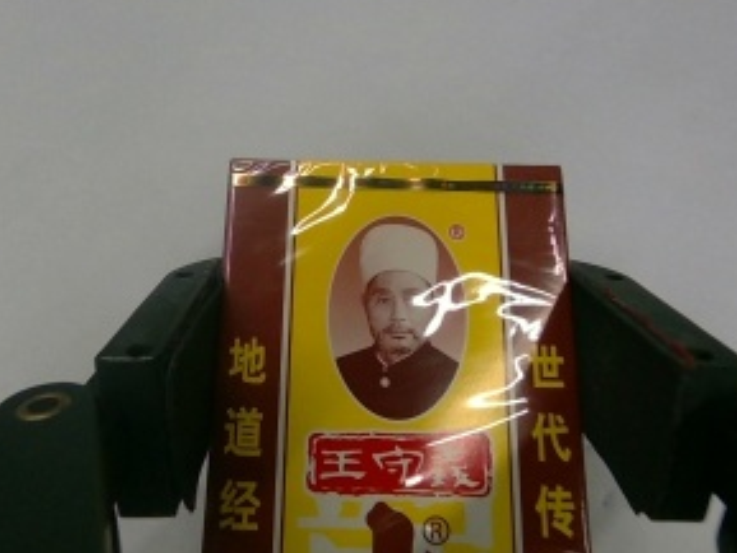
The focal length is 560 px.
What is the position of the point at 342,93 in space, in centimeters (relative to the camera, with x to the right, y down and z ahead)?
(-0.7, -5.2, 15.6)

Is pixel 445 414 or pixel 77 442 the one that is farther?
pixel 445 414

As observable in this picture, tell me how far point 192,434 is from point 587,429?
57mm

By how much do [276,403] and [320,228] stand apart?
0.03m

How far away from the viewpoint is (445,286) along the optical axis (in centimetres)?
8.3

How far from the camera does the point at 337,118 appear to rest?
153 mm

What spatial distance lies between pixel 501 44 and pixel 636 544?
5.08 inches

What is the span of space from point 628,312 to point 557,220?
18 mm

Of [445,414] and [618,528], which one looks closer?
[445,414]

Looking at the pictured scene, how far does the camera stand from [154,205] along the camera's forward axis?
0.14 meters

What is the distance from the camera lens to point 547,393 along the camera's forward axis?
0.08 meters

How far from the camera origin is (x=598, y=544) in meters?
0.11

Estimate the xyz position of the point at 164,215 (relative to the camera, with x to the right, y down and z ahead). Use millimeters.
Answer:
(-54, -16, 144)

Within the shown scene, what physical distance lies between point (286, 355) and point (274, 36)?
4.76 inches

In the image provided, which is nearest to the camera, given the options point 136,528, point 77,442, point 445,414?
point 77,442

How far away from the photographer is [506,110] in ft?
0.49

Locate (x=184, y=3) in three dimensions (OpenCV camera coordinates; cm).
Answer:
(-5.9, -8.7, 17.2)

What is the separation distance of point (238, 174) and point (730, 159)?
126 millimetres

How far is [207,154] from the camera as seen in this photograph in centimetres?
15.0

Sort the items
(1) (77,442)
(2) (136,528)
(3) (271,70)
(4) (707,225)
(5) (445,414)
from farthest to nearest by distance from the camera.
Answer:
(3) (271,70) → (4) (707,225) → (2) (136,528) → (5) (445,414) → (1) (77,442)

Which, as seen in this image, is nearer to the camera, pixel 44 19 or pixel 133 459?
pixel 133 459

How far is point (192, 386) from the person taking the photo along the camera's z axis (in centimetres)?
7.2

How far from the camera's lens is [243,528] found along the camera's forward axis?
0.07m
